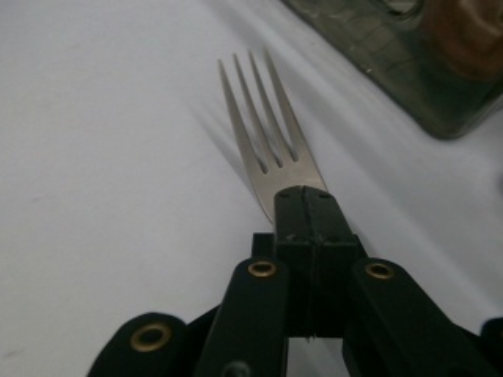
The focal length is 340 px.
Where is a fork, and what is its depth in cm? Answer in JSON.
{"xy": [280, 165], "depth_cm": 11.2}
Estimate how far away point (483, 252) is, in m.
0.109
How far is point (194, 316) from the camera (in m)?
0.100
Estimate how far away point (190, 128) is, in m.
0.130
